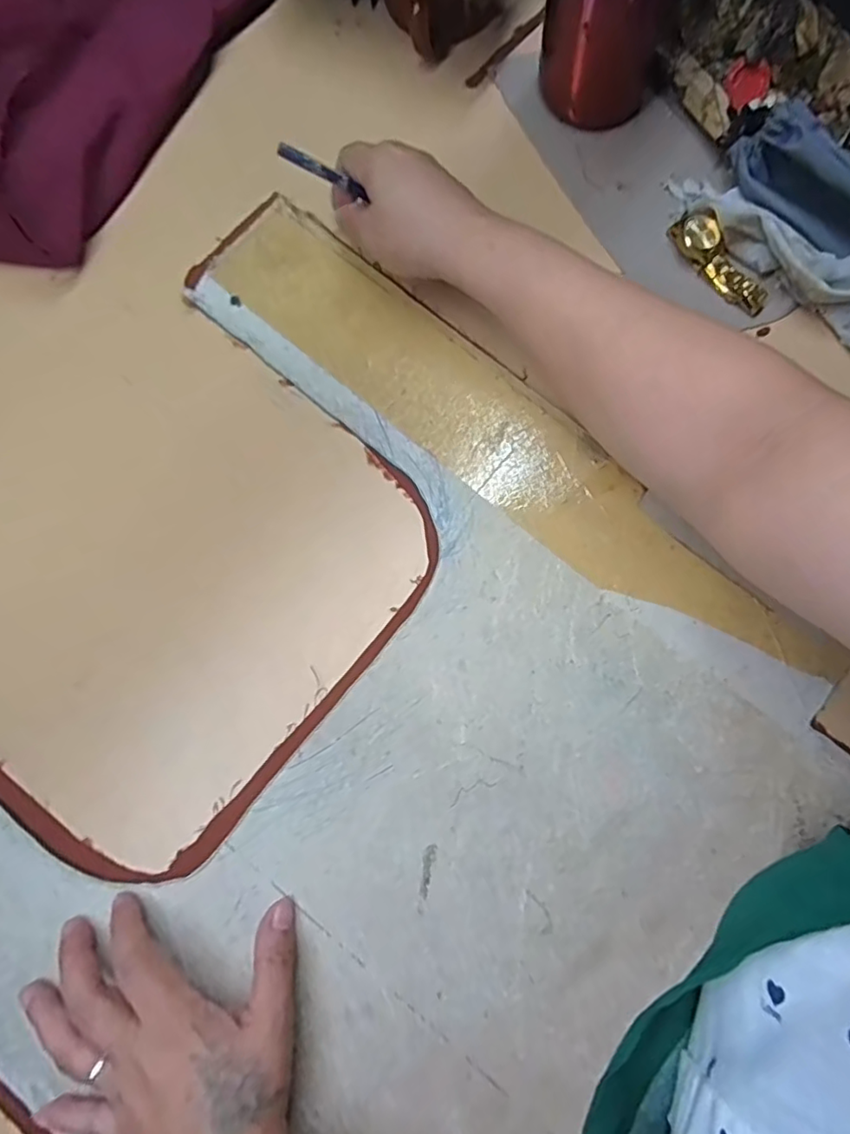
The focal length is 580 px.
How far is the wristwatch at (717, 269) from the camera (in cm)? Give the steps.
Edge pixels: (684, 213), (753, 317)
Physical size ≈ 8.2 cm
Apparent size = √((753 - 684)² + (317 - 213)²) = 125 px
Distance from the camera = focal length × physical size / apparent size = 580 × 8.2 / 125 = 38.0 cm
